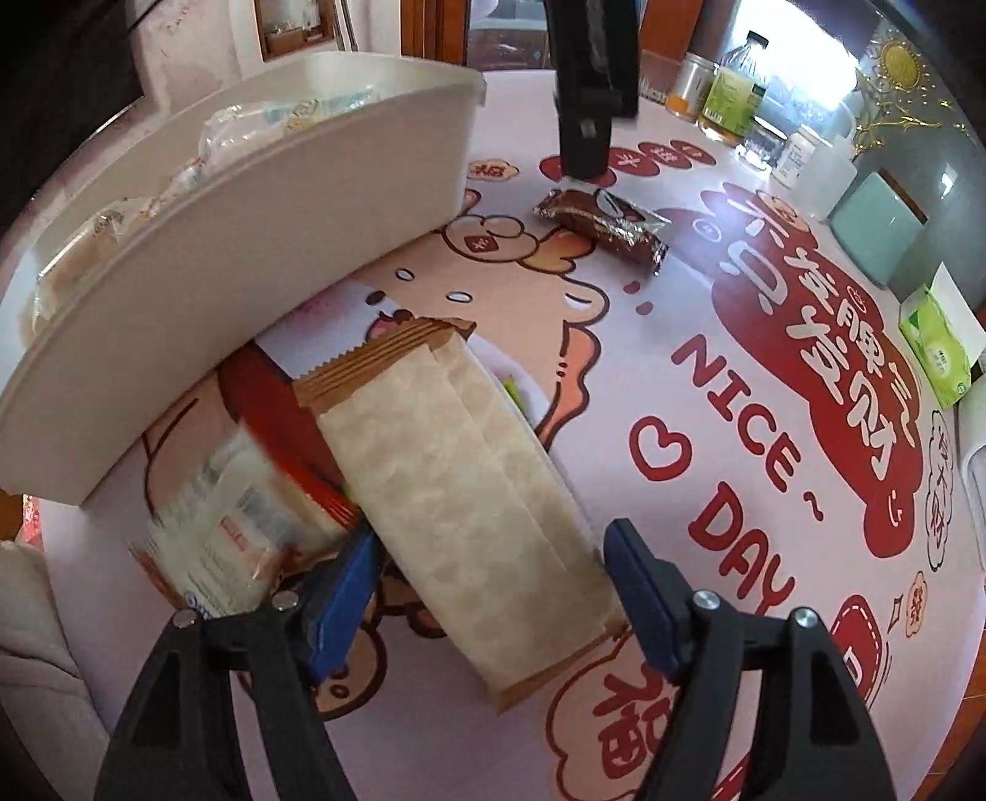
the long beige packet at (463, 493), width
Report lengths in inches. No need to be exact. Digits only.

2

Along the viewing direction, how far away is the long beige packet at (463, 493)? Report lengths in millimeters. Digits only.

105

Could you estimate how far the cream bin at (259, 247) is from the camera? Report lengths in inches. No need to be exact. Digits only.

5

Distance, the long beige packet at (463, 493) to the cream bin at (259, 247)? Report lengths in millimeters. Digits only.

122

